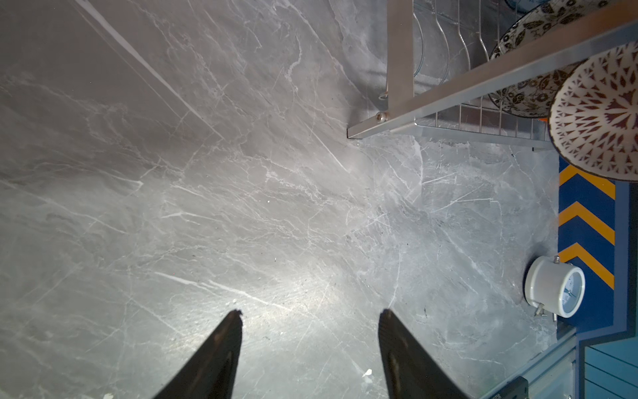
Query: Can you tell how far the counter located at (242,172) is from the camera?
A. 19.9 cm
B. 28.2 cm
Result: A
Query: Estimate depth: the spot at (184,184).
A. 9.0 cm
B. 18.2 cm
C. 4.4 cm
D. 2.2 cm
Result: B
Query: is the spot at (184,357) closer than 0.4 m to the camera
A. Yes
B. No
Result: A
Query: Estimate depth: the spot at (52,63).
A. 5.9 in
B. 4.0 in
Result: A
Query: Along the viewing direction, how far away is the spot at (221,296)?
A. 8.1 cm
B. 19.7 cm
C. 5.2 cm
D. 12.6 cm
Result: B
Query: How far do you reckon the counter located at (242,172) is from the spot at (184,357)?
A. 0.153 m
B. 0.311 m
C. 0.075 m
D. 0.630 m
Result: A
